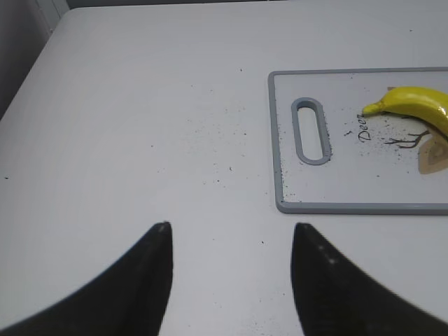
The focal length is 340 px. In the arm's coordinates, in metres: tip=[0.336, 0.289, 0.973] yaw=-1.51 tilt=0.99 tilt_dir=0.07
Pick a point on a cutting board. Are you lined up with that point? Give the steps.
Cutting board: pixel (362, 174)
Going straight down, the gripper lands: below the image
Offset right in the image ≈ 0.148 m
Offset up in the image ≈ 0.168 m
Image right, in the arm's axes = (cos(yaw), sin(yaw)) = (cos(-1.51), sin(-1.51)) = (0.061, -0.998)
Image up, in the arm's axes = (-sin(yaw), cos(yaw)) = (0.998, 0.061)
Move = offset right × image right + offset up × image up = 0.148 × (0.061, -0.998) + 0.168 × (0.998, 0.061) = (0.177, -0.137) m
Goal = tip + move = (0.336, 0.289) + (0.177, -0.137) = (0.513, 0.152) m
Distance to move = √(0.177² + (-0.137)²) = 0.224 m
Lined up (within 0.02 m)? 0.224 ≥ 0.02, so no
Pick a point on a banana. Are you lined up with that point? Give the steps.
Banana: pixel (425, 104)
Going straight down, the gripper lands: below the image
Offset right in the image ≈ 0.228 m
Offset up in the image ≈ 0.248 m
Image right, in the arm's axes = (cos(yaw), sin(yaw)) = (cos(-1.51), sin(-1.51)) = (0.061, -0.998)
Image up, in the arm's axes = (-sin(yaw), cos(yaw)) = (0.998, 0.061)
Move = offset right × image right + offset up × image up = 0.228 × (0.061, -0.998) + 0.248 × (0.998, 0.061) = (0.261, -0.212) m
Goal = tip + move = (0.336, 0.289) + (0.261, -0.212) = (0.597, 0.077) m
Distance to move = √(0.261² + (-0.212)²) = 0.336 m
Lined up (within 0.02 m)? 0.336 ≥ 0.02, so no
